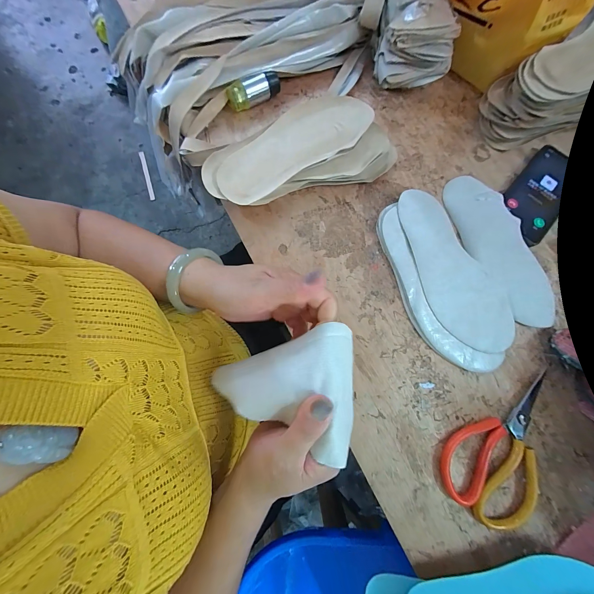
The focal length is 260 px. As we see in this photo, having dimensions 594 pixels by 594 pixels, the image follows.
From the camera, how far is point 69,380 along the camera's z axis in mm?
159

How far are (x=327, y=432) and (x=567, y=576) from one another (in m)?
0.309

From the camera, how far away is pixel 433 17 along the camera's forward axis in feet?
1.158

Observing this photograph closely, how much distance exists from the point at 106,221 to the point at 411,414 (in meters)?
0.429

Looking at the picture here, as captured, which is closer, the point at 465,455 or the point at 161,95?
the point at 465,455

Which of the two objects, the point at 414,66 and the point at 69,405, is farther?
the point at 414,66

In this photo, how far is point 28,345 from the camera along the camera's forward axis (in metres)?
0.149

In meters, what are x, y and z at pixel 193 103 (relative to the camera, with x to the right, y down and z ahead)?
(-0.152, -0.284, 0.376)

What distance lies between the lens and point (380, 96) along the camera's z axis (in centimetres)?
42.1

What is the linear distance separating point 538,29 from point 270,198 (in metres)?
0.428

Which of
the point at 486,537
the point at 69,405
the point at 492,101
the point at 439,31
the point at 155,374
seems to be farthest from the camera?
the point at 492,101

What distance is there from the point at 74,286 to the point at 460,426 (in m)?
0.413

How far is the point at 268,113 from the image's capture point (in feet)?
1.340

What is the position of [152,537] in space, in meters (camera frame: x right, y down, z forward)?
(-0.088, 0.147, 0.156)

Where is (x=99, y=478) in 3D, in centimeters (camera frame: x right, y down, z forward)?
(-11.2, 10.3, 14.5)

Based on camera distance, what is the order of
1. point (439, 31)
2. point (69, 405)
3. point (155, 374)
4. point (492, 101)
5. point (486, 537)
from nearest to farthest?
point (69, 405) → point (155, 374) → point (486, 537) → point (439, 31) → point (492, 101)

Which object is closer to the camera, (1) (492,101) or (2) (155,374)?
(2) (155,374)

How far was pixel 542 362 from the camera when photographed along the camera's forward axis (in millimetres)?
334

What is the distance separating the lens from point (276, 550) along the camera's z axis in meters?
0.350

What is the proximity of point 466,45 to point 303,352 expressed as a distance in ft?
1.772

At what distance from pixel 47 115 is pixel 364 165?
1728 millimetres

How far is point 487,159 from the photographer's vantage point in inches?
15.91

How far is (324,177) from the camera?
355 millimetres
